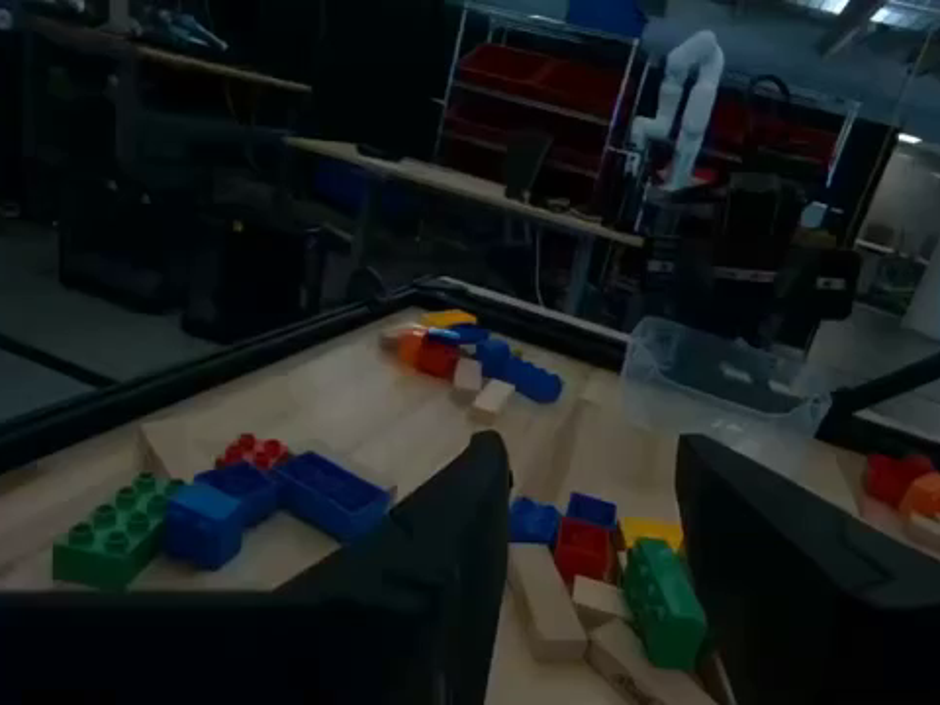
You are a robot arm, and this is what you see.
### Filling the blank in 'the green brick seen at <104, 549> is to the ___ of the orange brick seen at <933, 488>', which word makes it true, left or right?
left

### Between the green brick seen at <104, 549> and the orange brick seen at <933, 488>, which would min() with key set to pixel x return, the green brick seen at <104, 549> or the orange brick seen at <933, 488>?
the green brick

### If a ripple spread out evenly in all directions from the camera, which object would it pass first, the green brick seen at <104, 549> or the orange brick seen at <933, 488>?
the green brick

